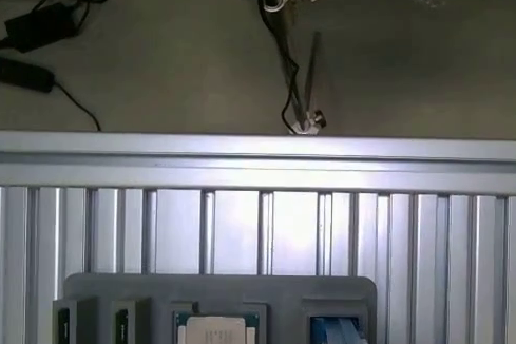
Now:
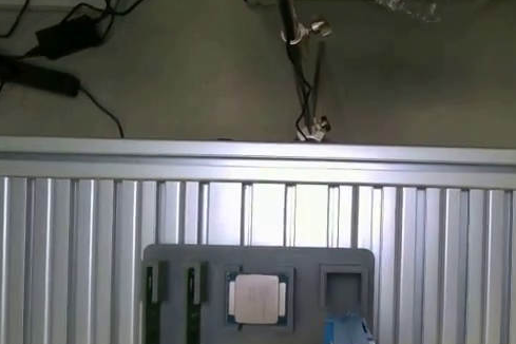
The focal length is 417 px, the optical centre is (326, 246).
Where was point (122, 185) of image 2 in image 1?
[40, 193]
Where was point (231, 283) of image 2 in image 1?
[181, 328]
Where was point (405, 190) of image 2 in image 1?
[422, 198]
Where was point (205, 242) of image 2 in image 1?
[152, 270]
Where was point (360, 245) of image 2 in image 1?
[360, 272]
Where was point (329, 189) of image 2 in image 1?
[319, 197]
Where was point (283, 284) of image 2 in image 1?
[251, 329]
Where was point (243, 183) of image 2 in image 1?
[203, 190]
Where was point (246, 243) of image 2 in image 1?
[208, 271]
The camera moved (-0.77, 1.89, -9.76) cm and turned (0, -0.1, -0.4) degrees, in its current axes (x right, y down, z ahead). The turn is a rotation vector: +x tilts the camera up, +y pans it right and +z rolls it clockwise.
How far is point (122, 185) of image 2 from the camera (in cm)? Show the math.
Same point in image 1: (40, 193)
Lens distortion: small
Without the rotation = (40, 193) rotated by (0, 0.1, 0.4) degrees = (41, 191)
Shift in x = 41 - 122 = -81 px
Pixels from centre = 41 - 326 = -285 px
Depth = (focal length * move right - pixels from centre * move ahead) / shift = (417 * (-0.77) - (-285) * (-9.76)) / (-81) = (-321.09 - 2781.6) / (-81) = -3102.69 / (-81) = 38.3 cm
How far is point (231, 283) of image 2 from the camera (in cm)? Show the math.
Same point in image 1: (181, 328)
Lens distortion: small
Without the rotation = (181, 328) rotated by (0, 0.1, 0.4) degrees = (181, 327)
Shift in x = 181 - 231 = -50 px
Pixels from centre = 181 - 326 = -145 px
Depth = (focal length * move right - pixels from centre * move ahead) / shift = (417 * (-0.77) - (-145) * (-9.76)) / (-50) = (-321.09 - 1415.2) / (-50) = -1736.29 / (-50) = 34.7 cm
